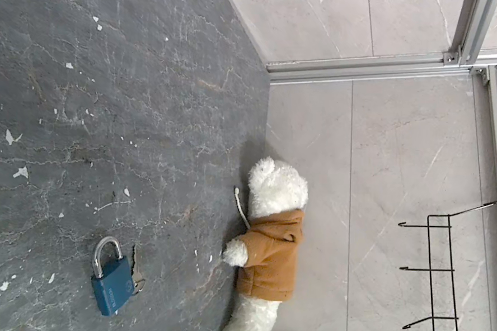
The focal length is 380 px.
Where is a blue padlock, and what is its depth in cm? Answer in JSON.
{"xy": [112, 280], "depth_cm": 33.5}
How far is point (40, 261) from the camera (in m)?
0.280
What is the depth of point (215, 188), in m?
0.561
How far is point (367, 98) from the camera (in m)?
0.826
